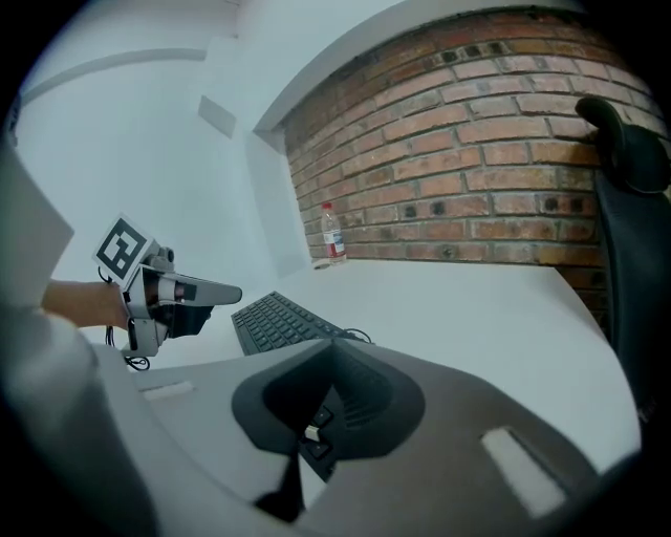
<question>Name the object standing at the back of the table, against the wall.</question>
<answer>a plastic bottle</answer>
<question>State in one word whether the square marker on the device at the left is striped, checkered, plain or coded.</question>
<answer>coded</answer>
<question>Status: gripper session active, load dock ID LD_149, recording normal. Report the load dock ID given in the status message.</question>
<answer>LD_149</answer>
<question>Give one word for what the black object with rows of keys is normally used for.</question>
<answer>typing</answer>
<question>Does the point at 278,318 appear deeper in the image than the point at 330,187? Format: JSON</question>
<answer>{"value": false}</answer>
